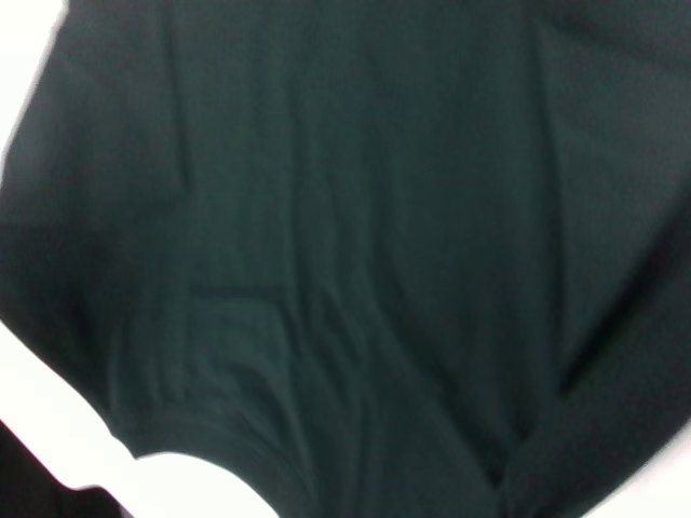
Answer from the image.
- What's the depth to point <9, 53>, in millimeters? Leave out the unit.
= 583
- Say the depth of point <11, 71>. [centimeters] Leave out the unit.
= 57.6
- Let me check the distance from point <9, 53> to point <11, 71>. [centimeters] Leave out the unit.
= 2.0
